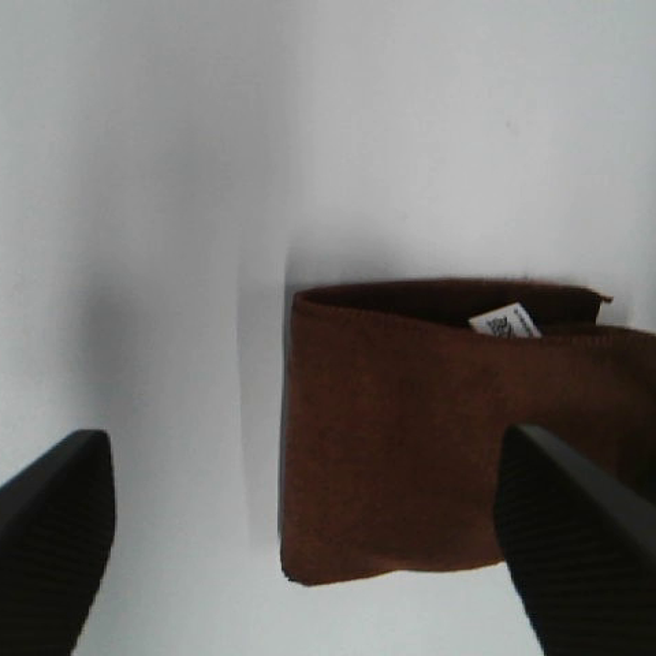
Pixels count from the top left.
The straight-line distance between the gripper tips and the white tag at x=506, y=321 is 18.3 centimetres.
